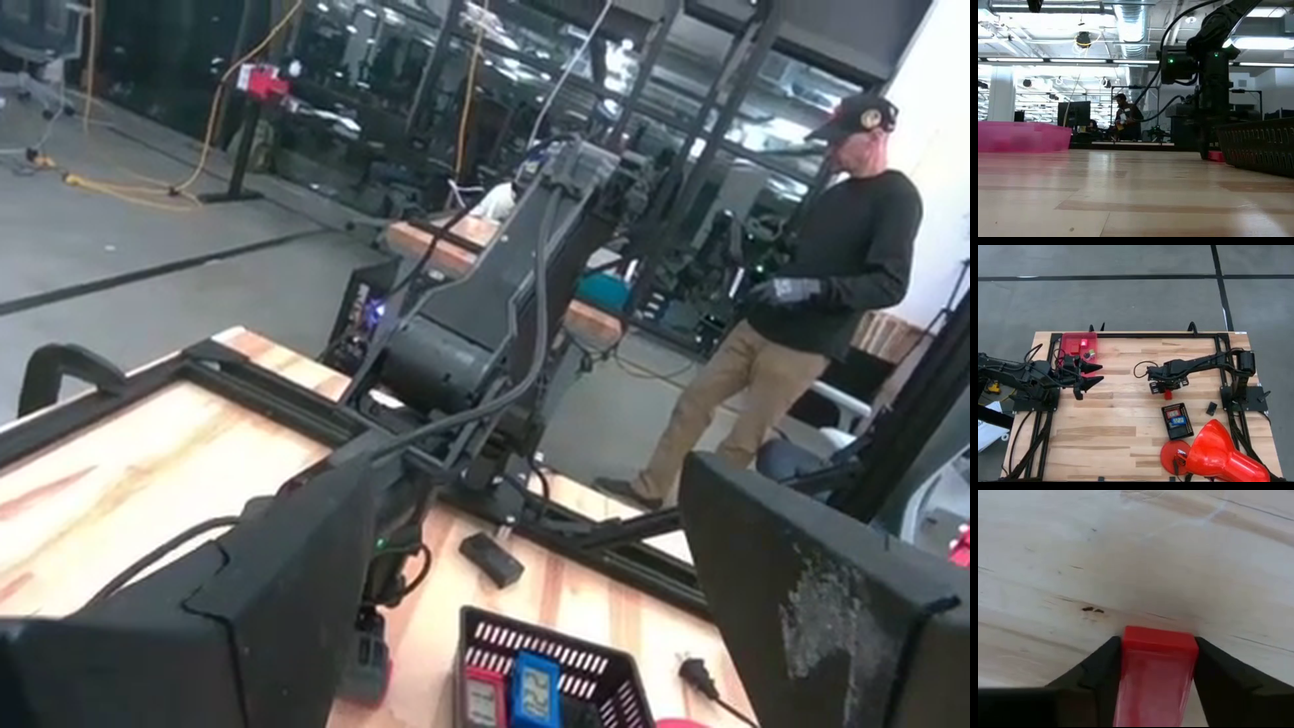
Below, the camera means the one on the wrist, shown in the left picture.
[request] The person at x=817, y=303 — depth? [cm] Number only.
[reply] 200.5
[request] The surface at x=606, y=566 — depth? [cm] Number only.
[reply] 74.4
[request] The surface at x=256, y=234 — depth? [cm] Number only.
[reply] 431.5
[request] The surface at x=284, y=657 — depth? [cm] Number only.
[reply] 6.8
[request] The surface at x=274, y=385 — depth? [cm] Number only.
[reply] 81.5
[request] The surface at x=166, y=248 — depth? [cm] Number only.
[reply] 349.0
